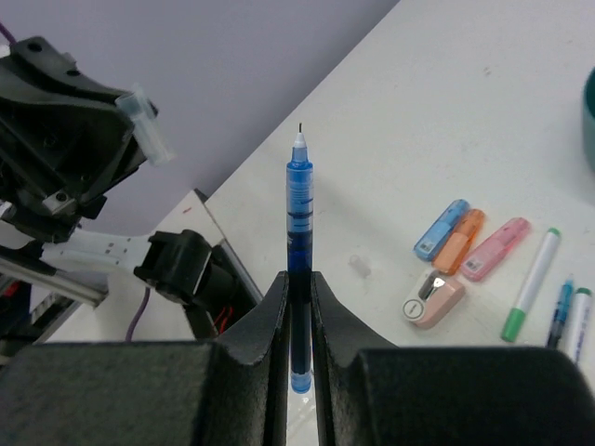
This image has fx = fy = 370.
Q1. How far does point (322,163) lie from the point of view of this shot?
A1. About 612 mm.

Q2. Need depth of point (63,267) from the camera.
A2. About 526 mm.

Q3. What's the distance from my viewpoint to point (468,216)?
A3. About 417 mm.

